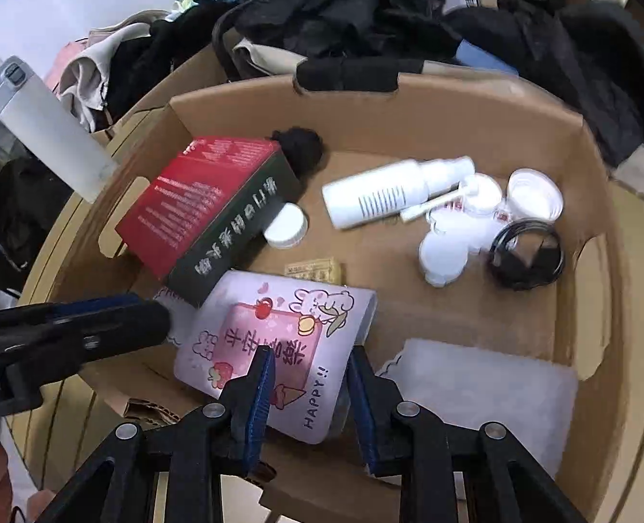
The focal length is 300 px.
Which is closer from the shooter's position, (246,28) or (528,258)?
(528,258)

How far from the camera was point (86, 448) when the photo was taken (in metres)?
0.154

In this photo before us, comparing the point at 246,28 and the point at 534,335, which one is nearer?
the point at 534,335

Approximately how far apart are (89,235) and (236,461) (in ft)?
0.644

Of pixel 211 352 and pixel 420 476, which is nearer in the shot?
pixel 420 476

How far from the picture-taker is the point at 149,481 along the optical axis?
51mm

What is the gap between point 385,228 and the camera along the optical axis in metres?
0.180

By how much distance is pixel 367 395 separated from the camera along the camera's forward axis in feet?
0.286

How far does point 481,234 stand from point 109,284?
0.264 meters

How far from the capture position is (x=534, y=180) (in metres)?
0.151

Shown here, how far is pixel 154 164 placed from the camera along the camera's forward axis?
0.697 ft

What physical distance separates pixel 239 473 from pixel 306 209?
0.541ft

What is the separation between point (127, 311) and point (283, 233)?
0.350 ft

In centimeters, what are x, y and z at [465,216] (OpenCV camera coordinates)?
(8.9, -2.9, 16.9)

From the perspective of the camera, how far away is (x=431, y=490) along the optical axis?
0.047 meters

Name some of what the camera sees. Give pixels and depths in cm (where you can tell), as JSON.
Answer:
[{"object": "red box", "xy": [199, 202], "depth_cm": 16.7}, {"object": "coiled black cable", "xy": [527, 250]}, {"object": "open cardboard box", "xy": [484, 94], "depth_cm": 13.0}, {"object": "pink card pack", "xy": [277, 336], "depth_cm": 13.4}, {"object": "white spray bottle", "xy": [378, 194], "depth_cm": 16.2}]

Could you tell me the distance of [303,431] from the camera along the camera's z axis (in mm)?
108

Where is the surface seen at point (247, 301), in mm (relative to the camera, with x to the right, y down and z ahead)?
(-39, 20, 150)
